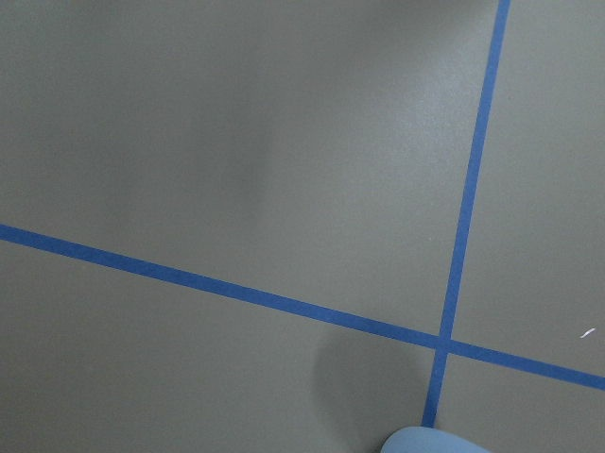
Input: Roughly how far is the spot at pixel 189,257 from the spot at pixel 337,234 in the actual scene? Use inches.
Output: 4.3in.
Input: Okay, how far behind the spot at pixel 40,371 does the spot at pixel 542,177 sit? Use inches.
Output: 3.0in.
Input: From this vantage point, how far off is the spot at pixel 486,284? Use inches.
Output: 13.6in.
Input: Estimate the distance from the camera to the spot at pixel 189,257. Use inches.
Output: 12.3in.
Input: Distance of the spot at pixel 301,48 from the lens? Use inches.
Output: 13.6in.
